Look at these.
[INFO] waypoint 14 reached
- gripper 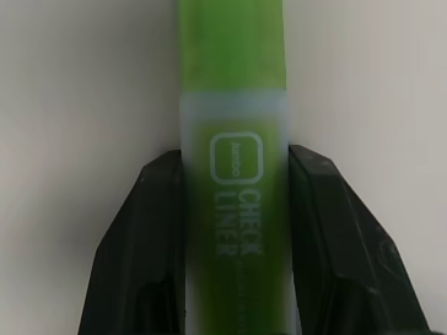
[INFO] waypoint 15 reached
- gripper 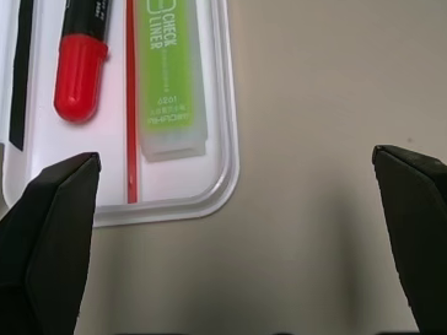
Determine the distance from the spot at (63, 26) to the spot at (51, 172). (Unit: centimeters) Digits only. 10.8
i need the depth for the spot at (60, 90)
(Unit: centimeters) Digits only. 18.8
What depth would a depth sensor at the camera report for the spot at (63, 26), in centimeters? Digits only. 19.7
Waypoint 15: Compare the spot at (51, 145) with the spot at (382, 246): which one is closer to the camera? spot at (382, 246)
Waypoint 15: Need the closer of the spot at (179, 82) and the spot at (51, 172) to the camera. spot at (51, 172)
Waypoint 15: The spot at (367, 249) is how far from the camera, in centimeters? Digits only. 16.2
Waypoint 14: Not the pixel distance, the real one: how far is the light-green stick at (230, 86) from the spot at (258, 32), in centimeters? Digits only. 1.4
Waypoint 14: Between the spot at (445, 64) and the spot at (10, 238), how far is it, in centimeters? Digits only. 12.0
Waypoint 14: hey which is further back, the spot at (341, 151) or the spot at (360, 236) spot at (341, 151)
